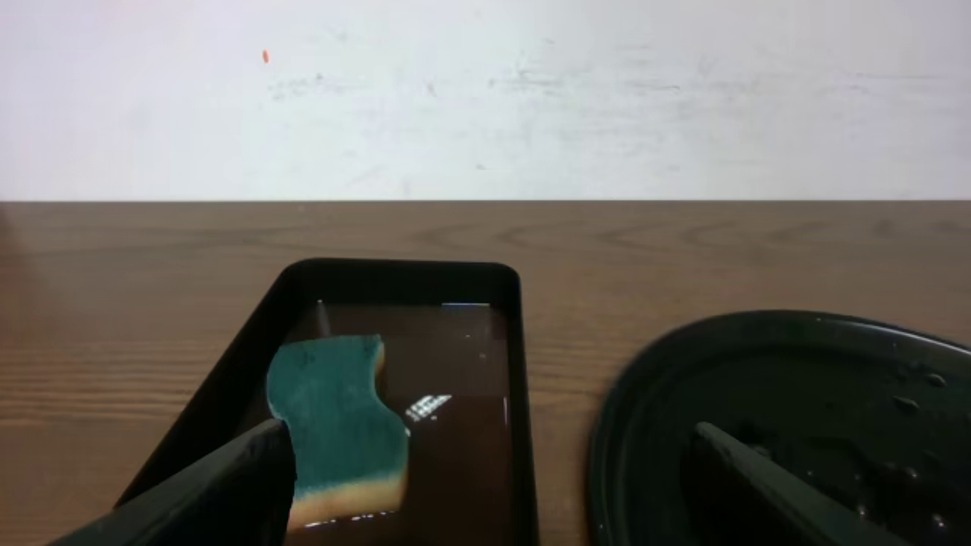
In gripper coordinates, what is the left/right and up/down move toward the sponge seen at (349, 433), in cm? left 7.4, down 12.0
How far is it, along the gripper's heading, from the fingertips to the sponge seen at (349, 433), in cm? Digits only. 12.7
